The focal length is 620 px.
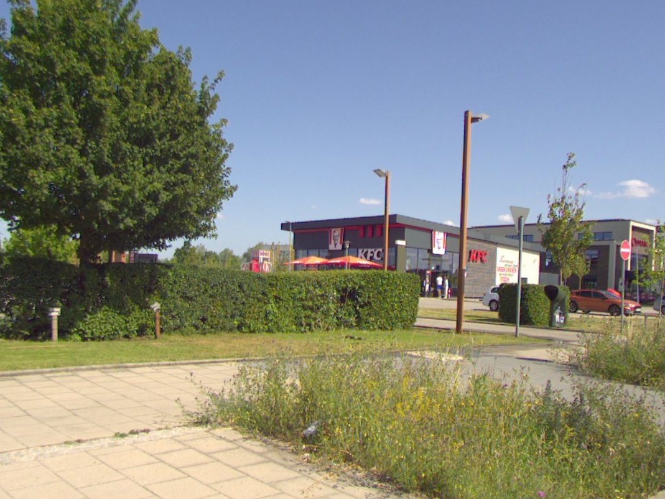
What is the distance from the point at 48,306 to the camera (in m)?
10.1

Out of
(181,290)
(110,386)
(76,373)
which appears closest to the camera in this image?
(110,386)

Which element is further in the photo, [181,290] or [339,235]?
[339,235]

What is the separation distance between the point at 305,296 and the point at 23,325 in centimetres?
664

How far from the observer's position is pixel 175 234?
11.8 metres

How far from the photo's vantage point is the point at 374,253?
180 feet

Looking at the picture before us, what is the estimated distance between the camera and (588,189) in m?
23.8

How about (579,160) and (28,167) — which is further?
(579,160)

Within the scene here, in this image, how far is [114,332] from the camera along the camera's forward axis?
10875 mm

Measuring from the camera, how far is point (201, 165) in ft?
34.5

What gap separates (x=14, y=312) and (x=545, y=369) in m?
8.88

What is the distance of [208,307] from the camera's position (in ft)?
41.6

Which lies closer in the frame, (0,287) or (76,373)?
(76,373)

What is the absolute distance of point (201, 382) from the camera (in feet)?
22.8

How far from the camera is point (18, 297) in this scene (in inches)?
386

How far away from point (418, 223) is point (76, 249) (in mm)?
43406

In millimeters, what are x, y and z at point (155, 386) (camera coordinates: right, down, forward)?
(-1977, 1466, 6674)

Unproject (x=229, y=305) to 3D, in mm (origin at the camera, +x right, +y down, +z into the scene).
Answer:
(-2213, 1158, 13040)

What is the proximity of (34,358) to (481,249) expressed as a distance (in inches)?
2177

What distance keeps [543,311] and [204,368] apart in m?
16.9

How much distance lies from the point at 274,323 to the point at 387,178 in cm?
1523

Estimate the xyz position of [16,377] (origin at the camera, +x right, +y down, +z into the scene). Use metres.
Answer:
(-3.54, 1.38, 6.56)

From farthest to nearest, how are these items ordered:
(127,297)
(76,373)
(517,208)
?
(517,208)
(127,297)
(76,373)
